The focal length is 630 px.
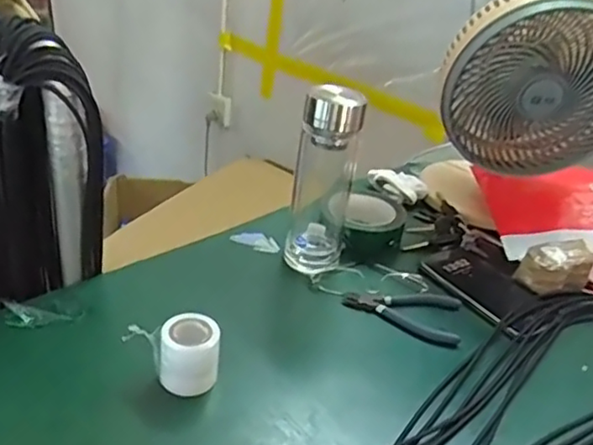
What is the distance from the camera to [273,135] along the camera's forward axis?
5.760 ft

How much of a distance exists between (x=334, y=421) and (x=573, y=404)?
23.2 cm

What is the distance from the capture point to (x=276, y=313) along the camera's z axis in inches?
26.30

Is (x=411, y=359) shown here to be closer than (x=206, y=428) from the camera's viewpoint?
No

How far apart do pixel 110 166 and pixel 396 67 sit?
127.5 cm

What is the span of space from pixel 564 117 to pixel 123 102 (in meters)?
1.648

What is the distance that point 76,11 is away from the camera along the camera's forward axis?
2.175m

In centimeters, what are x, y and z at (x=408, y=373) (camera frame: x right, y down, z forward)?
(10.8, 14.5, 61.0)

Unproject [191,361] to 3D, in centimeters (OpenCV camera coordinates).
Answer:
(-8.9, 11.8, 53.8)

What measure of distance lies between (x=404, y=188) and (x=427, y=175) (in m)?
0.118

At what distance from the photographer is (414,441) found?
52.8cm

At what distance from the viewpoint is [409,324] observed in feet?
2.163

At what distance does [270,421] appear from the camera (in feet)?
1.791

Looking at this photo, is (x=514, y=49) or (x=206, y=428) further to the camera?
(x=514, y=49)

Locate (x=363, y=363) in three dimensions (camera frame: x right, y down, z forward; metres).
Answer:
(0.064, 0.136, 0.610)

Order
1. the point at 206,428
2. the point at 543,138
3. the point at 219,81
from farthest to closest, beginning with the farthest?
the point at 219,81 → the point at 543,138 → the point at 206,428

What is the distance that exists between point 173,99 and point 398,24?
2.694ft

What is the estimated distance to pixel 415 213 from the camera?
0.866m

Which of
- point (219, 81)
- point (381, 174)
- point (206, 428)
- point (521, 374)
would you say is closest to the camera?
point (206, 428)

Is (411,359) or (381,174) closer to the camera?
(411,359)

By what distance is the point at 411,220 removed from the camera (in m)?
0.849

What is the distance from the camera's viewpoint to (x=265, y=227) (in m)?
0.773

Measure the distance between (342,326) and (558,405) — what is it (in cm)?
21.8
